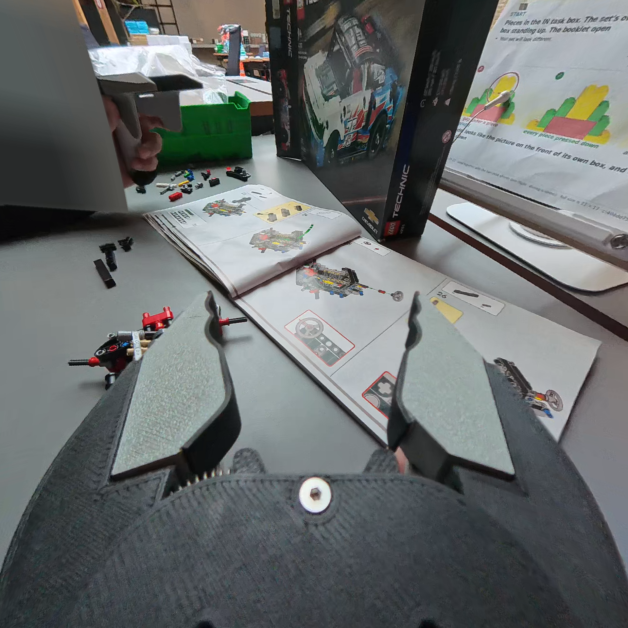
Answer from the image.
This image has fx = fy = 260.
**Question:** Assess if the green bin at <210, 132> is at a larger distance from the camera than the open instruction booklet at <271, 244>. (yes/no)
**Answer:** Yes

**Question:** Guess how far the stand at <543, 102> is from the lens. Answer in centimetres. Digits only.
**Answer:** 26

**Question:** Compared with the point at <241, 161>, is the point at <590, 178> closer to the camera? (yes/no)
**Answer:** Yes

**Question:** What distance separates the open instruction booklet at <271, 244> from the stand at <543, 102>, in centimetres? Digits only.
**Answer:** 31

